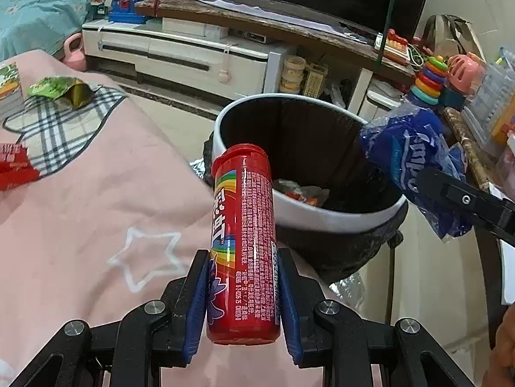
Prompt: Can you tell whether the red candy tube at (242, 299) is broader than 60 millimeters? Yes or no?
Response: no

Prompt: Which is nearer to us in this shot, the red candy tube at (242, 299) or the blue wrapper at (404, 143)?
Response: For the red candy tube at (242, 299) versus the blue wrapper at (404, 143), closer to the camera is the red candy tube.

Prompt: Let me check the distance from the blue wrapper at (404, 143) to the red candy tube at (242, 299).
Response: The segment joining the blue wrapper at (404, 143) and the red candy tube at (242, 299) has a length of 13.0 centimeters.

